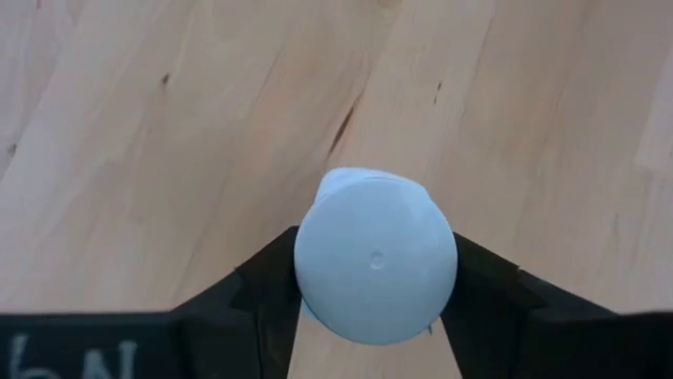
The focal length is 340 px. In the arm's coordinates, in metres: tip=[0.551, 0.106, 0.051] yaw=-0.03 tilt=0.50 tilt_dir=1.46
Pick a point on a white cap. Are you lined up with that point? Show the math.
White cap: at (376, 256)
Spot straight below the gripper: (369, 247)
Offset right in the image ≈ -0.003 m
Offset up in the image ≈ -0.001 m
Image right, in the arm's axes = (cos(yaw), sin(yaw)) = (cos(-0.03), sin(-0.03)) = (1.000, -0.030)
Image up, in the arm's axes = (-sin(yaw), cos(yaw)) = (0.030, 1.000)
Move = offset right · image right + offset up · image up = -0.003 · (1.000, -0.030) + (-0.001) · (0.030, 1.000) = (-0.003, -0.001) m
Target = tip + move = (0.551, 0.106) + (-0.003, -0.001) = (0.548, 0.105) m
Length of the move = √((-0.003)² + (-0.001)²) = 0.003 m
Lined up (within 0.02 m)? 0.003 < 0.02, so yes
